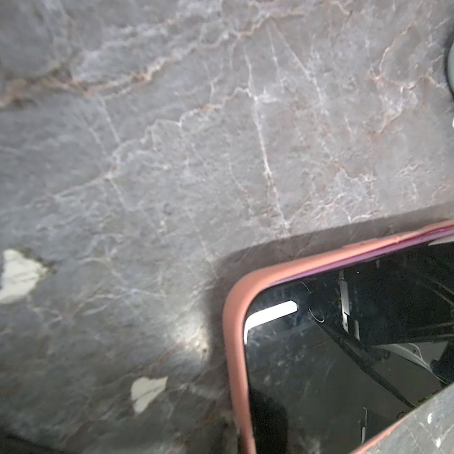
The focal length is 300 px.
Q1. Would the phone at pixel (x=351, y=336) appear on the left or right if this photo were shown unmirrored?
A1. right

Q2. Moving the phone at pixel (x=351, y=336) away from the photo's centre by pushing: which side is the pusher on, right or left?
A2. left

